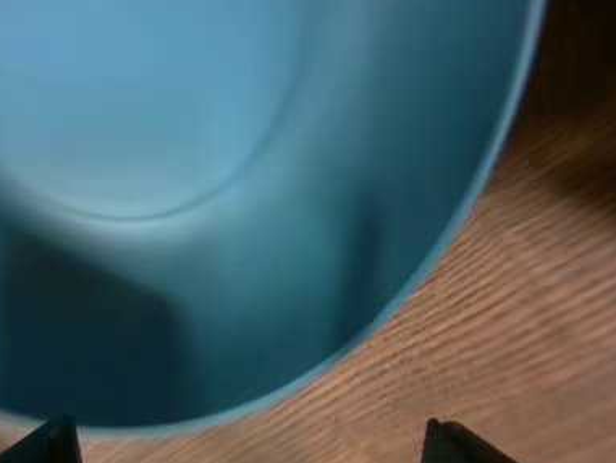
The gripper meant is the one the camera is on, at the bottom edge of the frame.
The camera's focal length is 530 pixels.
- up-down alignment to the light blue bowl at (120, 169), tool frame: up: 2.8 cm
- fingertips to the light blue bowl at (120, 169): 9.4 cm
